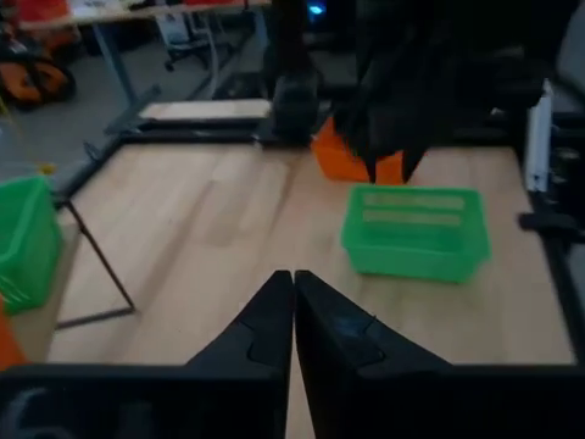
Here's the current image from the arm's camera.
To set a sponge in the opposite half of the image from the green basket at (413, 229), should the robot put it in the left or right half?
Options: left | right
left
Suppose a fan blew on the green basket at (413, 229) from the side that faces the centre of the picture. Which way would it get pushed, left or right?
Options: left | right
right
